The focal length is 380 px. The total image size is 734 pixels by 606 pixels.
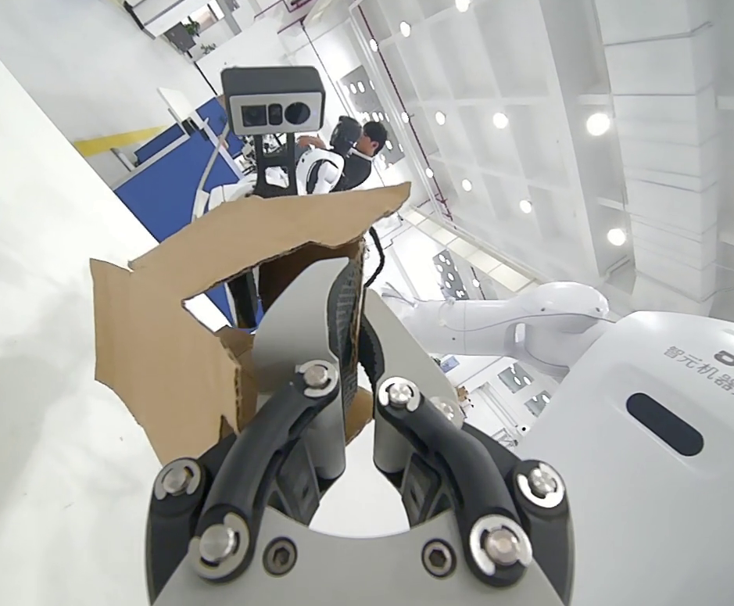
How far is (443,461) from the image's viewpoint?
75mm

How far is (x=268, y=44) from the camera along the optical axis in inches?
237.35

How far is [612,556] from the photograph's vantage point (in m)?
0.308

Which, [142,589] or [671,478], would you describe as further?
[671,478]

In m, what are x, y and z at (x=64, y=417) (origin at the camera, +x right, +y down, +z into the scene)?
(-0.240, 0.091, 0.282)

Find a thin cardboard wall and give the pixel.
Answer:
(245, 243)

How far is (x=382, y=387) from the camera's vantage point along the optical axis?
0.298 feet

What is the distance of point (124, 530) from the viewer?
27.4 centimetres

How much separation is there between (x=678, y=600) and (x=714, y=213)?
4.303 meters

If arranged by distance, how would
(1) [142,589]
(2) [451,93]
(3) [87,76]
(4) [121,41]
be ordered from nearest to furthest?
(1) [142,589] < (3) [87,76] < (4) [121,41] < (2) [451,93]

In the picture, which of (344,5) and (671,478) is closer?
(671,478)

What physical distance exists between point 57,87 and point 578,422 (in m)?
3.195

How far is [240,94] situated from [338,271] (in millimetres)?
176

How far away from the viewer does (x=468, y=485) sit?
0.069 metres

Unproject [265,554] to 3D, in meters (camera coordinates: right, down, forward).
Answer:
(-0.017, 0.042, 0.062)

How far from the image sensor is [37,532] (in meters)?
0.215

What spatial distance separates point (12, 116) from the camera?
0.427 metres

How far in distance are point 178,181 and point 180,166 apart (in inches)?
1.67
